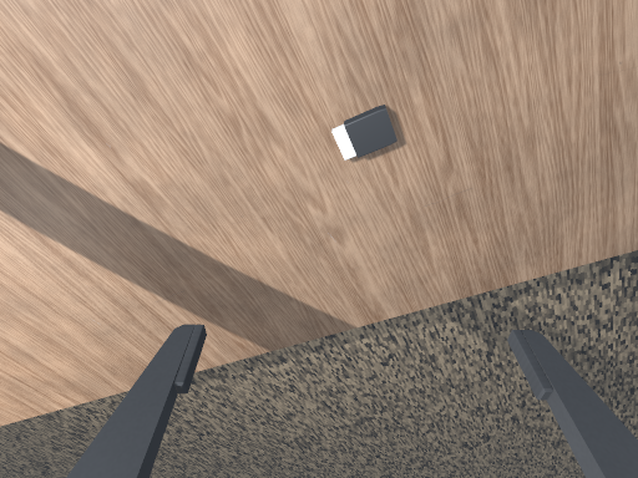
camera to the plug seen at [365, 133] distance pls
(in meters) Reply in plain English.
=> 0.291 metres from the camera.
Give me the range from the camera to the spot at [609, 377]. (in meters) Reply in plain English.
=> Looks like 1.624 metres.
how far between the spot at [349, 50] and the spot at [585, 46]
(in meters) Reply in plain English.
=> It comes to 0.166 metres.
Please report the distance between the lens and the spot at [349, 50]. (in meters) Reply in plain English.
=> Depth: 0.265 metres.
Along the viewing direction, how far away is the spot at [585, 46], in meters? Reply in plain English.
=> About 0.259 metres.
Would you say the spot at [248, 179] lies more than 0.1 metres from where the camera is? Answer yes or no.
=> Yes
Depth of the spot at [50, 130] from the viewer, in meters? Reply in plain English.
=> Somewhere near 0.308 metres.
